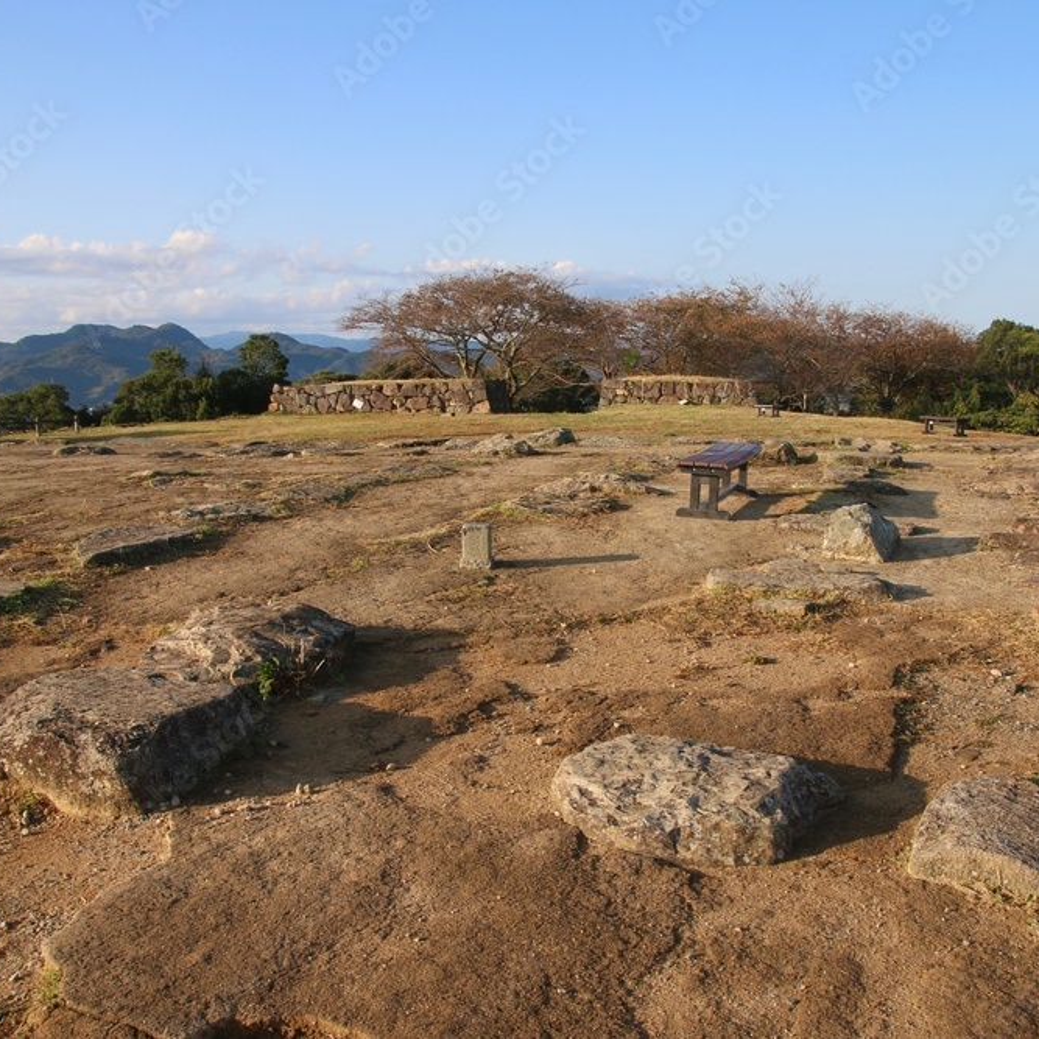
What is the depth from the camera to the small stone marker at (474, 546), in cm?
671.1
